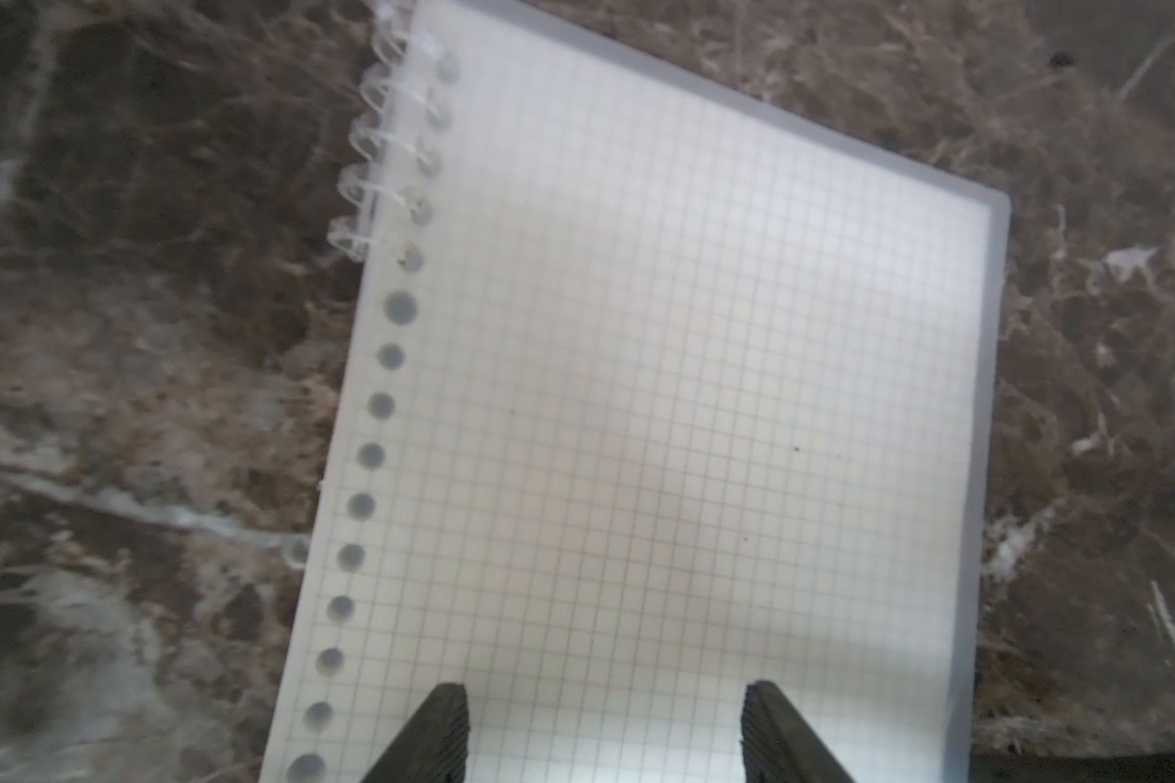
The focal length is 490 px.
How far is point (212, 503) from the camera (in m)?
0.097
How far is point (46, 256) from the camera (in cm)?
9.4
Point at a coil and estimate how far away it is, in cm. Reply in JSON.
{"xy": [363, 133], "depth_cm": 10.7}
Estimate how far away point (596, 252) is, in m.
0.114
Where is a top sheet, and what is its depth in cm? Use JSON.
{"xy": [665, 414], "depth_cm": 11.5}
